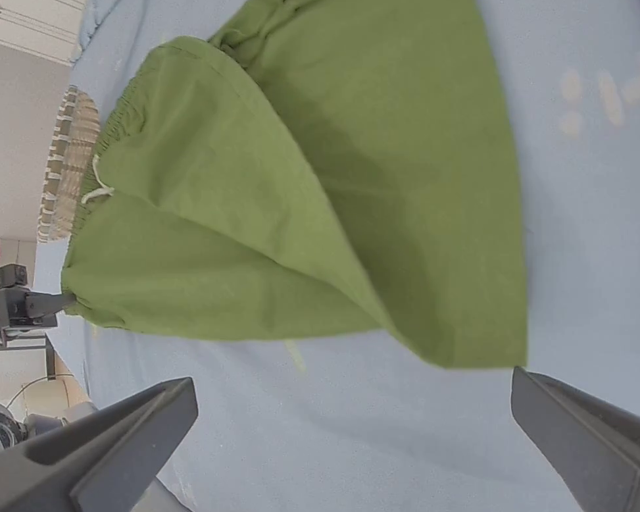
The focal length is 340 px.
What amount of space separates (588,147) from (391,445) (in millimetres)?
169

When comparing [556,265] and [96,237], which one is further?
[96,237]

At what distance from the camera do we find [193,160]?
245 mm

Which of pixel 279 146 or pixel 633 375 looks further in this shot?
pixel 279 146

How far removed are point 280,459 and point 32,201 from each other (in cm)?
338.9

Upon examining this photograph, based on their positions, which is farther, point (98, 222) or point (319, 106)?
point (98, 222)

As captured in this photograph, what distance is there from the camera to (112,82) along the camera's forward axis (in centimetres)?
54.9

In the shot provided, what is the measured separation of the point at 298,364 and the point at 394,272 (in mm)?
89

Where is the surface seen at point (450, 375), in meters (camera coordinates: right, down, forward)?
(0.059, 0.056, 0.148)

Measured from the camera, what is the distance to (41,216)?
0.437m

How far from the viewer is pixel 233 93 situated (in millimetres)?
228

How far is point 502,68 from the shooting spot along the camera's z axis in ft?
0.439

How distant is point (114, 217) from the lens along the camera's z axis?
321 mm

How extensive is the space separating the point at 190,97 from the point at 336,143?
14.4 centimetres

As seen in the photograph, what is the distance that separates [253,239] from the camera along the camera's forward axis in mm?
214

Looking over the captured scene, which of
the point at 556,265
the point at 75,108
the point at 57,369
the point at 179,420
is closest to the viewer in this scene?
the point at 179,420

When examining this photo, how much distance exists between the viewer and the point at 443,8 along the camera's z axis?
14.6 cm

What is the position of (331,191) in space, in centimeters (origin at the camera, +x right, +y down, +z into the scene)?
(0.6, -3.5, 18.6)

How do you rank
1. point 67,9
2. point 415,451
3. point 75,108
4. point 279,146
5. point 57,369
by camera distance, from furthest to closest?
point 57,369
point 67,9
point 75,108
point 279,146
point 415,451

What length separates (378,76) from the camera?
17.1 centimetres

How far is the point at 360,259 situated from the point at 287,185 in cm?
6.1

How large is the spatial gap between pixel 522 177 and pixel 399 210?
0.059 m

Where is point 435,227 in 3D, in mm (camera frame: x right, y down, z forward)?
(52, -12, 149)
